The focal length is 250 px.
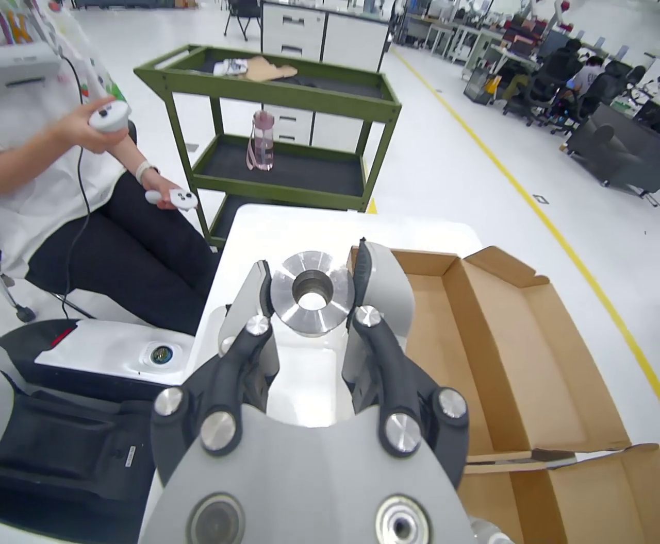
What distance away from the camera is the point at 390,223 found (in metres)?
0.597

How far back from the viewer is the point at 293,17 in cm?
121.6

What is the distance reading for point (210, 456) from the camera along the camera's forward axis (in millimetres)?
52

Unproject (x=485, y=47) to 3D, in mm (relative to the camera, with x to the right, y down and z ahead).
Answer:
(2446, -3141, 3394)

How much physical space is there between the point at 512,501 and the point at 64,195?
37.87 inches

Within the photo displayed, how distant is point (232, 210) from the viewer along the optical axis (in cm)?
110.1

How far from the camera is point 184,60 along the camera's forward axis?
0.700 m

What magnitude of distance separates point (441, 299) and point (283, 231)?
1.178 ft

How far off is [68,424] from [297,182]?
954 millimetres

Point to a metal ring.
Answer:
(312, 299)

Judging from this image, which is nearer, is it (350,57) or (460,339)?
(460,339)

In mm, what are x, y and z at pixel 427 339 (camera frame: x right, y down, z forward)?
(181, 141, 418)

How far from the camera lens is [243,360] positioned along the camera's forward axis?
7.6 cm

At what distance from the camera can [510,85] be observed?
10.113 feet

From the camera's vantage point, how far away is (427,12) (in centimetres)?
419.2

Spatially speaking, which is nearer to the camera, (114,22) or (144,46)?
(144,46)

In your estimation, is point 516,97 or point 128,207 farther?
point 516,97

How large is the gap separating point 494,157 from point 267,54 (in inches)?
87.41
